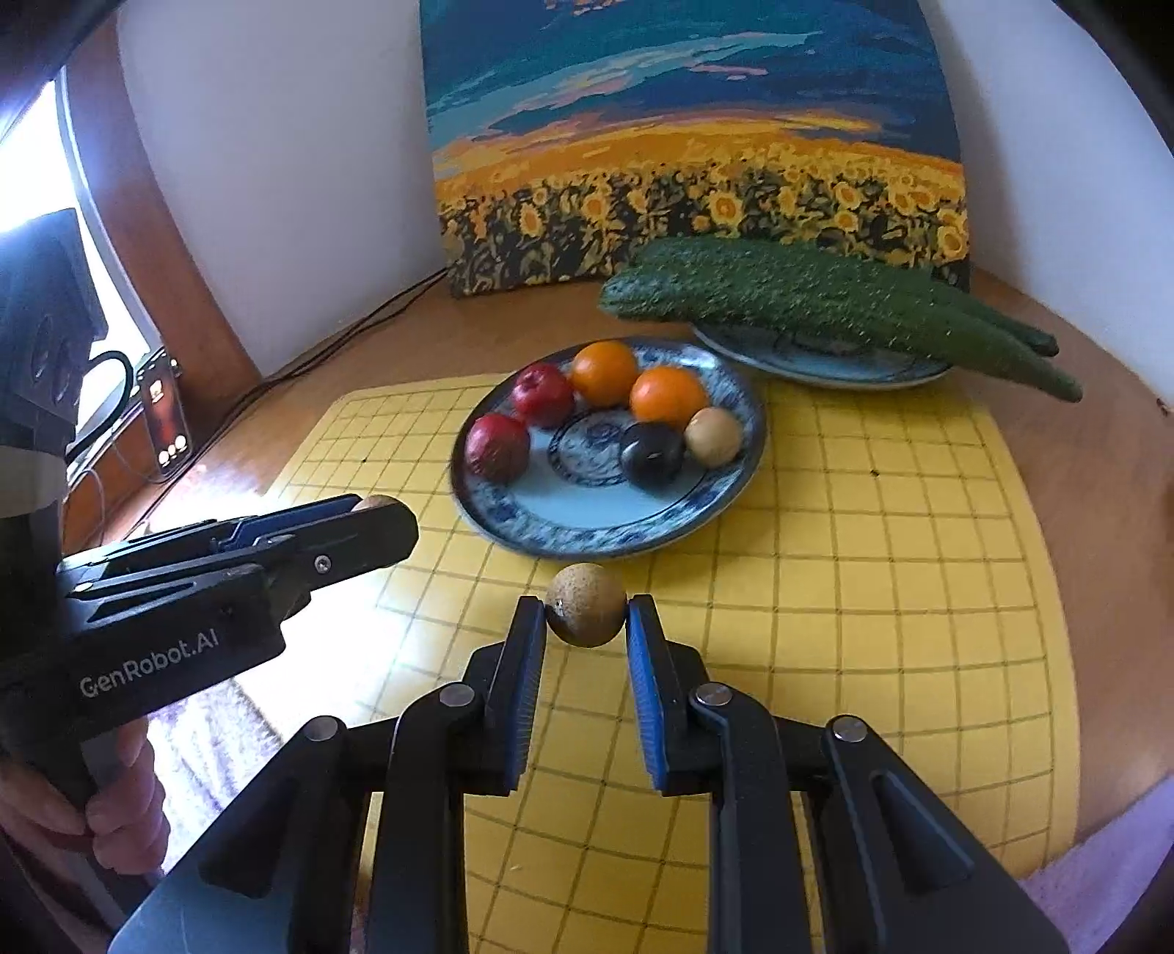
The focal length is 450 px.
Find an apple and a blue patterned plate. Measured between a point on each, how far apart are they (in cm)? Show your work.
Apple: at (544, 395), depth ~ 21.3 cm
Blue patterned plate: at (858, 365), depth ~ 21.1 cm
Difference across the image ~ 17.3 cm
Depth difference = 21.3 - 21.1 = 0.2 cm
Distance = sqrt(difference across the image**2 + depth difference**2) = sqrt(17.3**2 + 0.2**2) = 17.3 cm
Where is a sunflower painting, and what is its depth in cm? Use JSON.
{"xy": [588, 130], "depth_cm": 29.7}
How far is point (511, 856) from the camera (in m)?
0.11
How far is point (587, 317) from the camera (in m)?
0.33
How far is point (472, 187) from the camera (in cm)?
35.4
